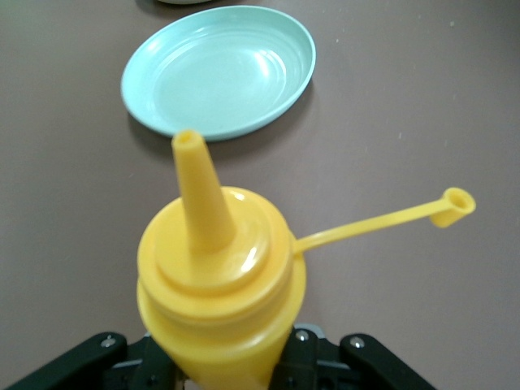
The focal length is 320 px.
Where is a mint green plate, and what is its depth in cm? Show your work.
Position in the image: (223, 71)
Edge pixels: (124, 100), (314, 48)
Size in pixels = sqrt((314 - 124)^2 + (100 - 48)^2) = 197 px
Physical size ≈ 19.5 cm
Depth = focal length * physical size / size in pixels = 320 * 19.5 / 197 = 31.7 cm
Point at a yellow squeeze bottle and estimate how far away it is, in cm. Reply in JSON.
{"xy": [221, 284], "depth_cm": 8.0}
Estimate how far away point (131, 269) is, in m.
0.242
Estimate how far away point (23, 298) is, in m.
0.241
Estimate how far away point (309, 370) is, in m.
0.094
